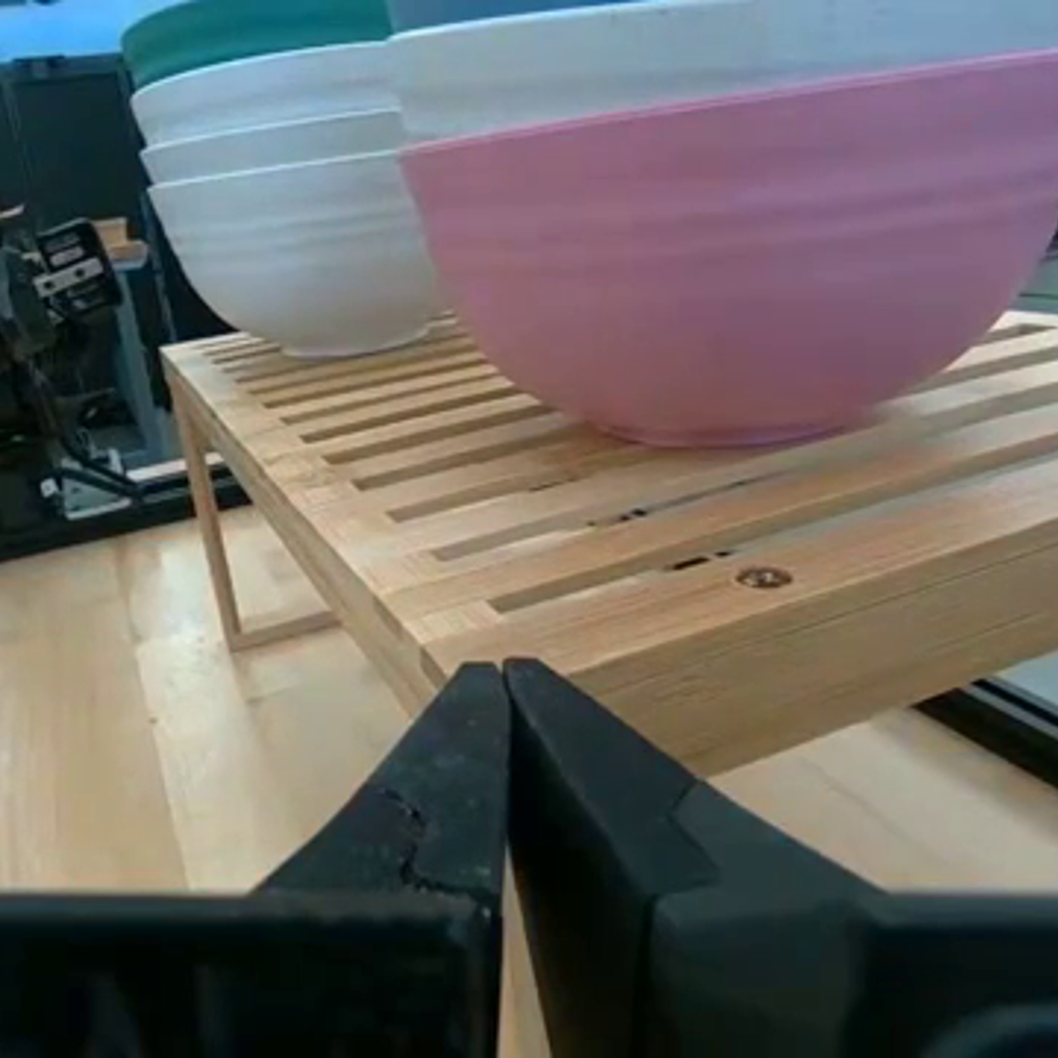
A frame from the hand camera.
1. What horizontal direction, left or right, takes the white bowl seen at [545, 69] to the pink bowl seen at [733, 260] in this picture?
Right
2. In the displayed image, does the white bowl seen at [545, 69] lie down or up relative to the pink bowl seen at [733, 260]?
Up
